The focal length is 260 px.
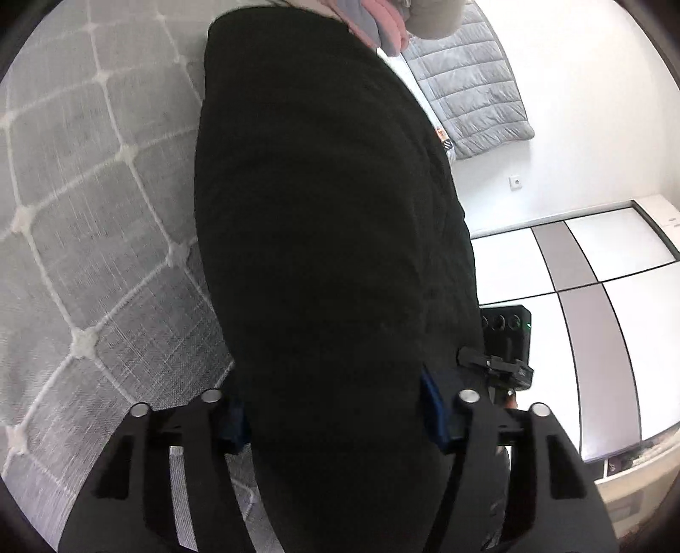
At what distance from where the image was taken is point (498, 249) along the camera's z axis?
1585 mm

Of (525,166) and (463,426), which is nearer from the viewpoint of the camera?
(463,426)

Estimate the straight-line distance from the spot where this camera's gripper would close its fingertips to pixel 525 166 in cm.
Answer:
190.9

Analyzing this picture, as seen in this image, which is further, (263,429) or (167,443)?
(263,429)

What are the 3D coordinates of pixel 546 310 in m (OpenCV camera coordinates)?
(1.060, 0.170, 1.006)

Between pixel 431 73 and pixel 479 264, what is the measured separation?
1.265 meters

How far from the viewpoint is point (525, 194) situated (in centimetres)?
143.7

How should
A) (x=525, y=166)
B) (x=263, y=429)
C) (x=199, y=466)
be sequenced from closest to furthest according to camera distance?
(x=199, y=466), (x=263, y=429), (x=525, y=166)

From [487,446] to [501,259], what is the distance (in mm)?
1783

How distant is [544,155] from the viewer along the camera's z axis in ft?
3.927

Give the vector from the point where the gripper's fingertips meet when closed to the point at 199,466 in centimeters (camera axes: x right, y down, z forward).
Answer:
(-3.6, 1.5, -8.3)

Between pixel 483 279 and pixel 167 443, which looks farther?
pixel 483 279

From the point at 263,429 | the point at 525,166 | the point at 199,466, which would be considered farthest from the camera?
the point at 525,166

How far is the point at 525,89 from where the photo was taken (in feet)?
3.227

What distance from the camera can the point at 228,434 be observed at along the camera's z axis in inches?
2.71

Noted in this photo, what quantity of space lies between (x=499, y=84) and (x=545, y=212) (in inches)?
38.44

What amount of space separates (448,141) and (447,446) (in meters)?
1.560

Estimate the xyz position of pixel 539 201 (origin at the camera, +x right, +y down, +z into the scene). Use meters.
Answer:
(1.460, -0.542, 1.413)

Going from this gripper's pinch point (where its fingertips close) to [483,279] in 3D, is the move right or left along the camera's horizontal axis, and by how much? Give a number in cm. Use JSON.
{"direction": "right", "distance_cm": 91.8}

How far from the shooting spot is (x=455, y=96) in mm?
1164

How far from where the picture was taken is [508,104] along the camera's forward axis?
1076 millimetres

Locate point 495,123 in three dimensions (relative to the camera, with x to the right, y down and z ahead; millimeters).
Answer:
(965, -929, 1179)

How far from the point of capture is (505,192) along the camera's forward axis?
150.3 centimetres

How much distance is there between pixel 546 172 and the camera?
4.130ft

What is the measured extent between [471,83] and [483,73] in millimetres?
113

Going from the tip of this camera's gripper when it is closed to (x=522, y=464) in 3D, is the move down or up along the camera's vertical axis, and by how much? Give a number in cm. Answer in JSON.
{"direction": "down", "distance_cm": 2.2}

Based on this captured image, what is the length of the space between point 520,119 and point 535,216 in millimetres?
745
